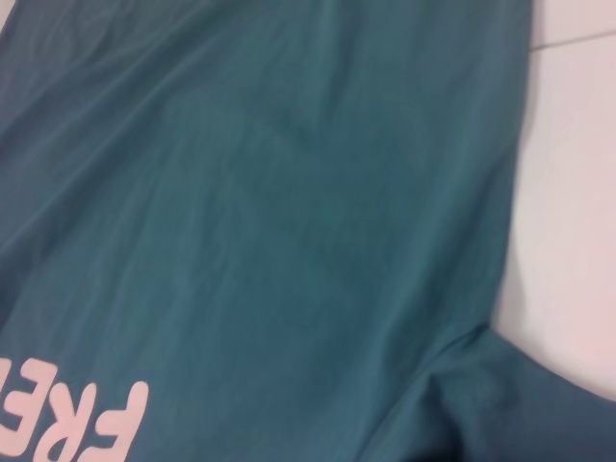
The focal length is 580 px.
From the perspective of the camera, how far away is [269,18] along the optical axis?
41.3cm

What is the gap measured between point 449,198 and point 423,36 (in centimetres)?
11.7

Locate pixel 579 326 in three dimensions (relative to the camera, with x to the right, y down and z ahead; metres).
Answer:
(0.104, 0.037, 0.231)

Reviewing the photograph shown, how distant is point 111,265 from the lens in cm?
36.4

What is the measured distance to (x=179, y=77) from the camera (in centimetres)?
42.4

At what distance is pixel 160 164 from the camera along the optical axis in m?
0.389

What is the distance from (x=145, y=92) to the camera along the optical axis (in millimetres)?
434

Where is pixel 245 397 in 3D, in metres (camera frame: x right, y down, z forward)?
(-0.032, 0.079, 0.278)

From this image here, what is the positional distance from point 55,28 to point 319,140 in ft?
1.129

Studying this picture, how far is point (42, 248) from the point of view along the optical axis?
0.396 metres

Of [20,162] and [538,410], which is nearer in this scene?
[538,410]

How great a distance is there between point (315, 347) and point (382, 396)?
0.146 ft

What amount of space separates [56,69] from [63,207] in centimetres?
16.3

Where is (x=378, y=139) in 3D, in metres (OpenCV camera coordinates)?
(0.036, -0.051, 0.320)

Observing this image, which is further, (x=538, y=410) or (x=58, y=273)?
(x=58, y=273)

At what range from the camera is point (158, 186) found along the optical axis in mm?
379

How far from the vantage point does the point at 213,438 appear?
0.275 meters

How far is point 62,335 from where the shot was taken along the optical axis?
354 millimetres

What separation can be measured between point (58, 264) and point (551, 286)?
301mm

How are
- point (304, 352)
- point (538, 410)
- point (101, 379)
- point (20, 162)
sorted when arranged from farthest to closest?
point (20, 162)
point (101, 379)
point (304, 352)
point (538, 410)

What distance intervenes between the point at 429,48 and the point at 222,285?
17.8 centimetres

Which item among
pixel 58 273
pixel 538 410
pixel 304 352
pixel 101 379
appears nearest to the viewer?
pixel 538 410
